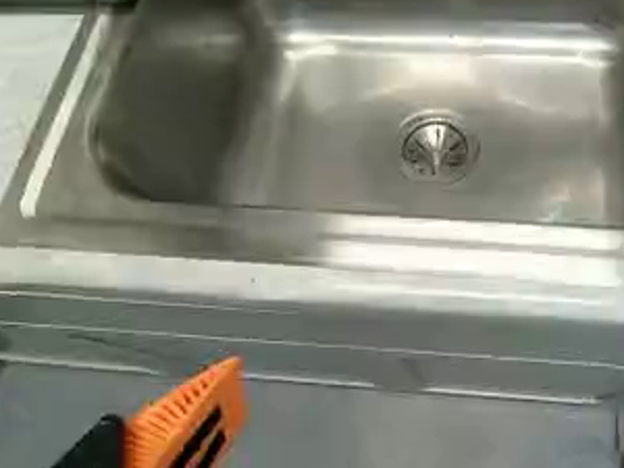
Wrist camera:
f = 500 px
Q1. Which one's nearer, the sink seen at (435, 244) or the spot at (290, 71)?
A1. The sink seen at (435, 244)

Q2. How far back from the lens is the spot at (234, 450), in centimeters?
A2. Around 121.2 centimeters

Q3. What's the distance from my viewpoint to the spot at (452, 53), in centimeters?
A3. Around 67.3 centimeters

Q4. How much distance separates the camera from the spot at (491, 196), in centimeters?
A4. Around 59.2 centimeters

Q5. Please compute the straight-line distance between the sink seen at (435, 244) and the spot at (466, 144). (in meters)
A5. Around 0.327 meters

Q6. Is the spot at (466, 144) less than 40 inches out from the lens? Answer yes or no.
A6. Yes

